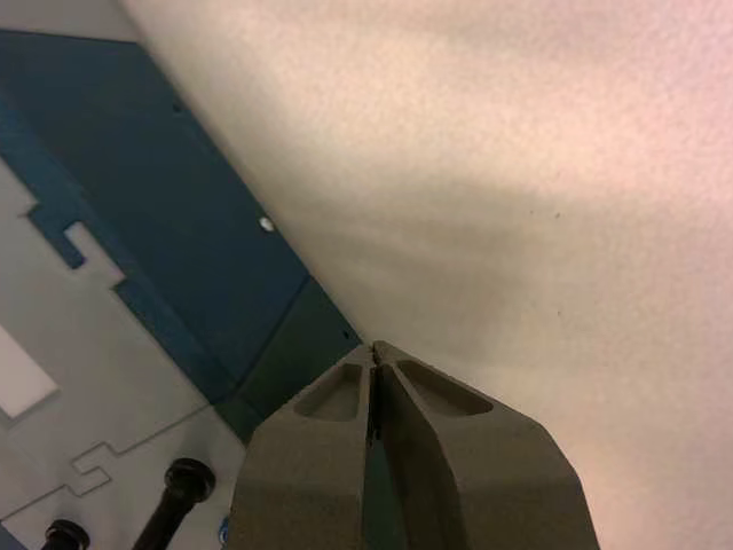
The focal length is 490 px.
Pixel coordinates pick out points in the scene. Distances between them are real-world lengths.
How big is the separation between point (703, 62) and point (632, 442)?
146 millimetres

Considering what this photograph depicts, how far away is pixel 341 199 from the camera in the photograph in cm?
18.7

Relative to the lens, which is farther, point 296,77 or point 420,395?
point 296,77

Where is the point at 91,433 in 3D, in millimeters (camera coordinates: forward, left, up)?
(126, 74, -43)

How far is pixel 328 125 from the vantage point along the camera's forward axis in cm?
17.7

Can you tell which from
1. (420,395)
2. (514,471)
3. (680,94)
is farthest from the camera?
(680,94)

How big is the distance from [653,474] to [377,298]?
14.1cm

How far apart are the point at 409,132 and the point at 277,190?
55 mm

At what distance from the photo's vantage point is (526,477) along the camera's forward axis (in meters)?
0.07

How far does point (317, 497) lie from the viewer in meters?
0.07

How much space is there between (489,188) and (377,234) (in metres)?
0.04

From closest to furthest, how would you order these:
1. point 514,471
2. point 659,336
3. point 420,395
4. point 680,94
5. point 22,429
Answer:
1. point 514,471
2. point 420,395
3. point 22,429
4. point 680,94
5. point 659,336

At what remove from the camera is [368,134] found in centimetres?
17.6

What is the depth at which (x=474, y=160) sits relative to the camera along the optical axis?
6.87 inches

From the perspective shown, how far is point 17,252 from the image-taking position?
0.11 m

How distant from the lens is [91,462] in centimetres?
13.0

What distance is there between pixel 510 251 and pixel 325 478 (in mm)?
135

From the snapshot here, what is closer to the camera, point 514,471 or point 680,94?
point 514,471

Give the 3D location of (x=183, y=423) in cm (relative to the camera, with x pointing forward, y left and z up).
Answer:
(12.0, 4.6, -3.8)

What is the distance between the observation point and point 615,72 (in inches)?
6.24

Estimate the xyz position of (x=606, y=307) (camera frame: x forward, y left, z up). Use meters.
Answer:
(0.188, -0.090, -0.012)

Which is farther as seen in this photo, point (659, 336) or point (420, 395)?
point (659, 336)
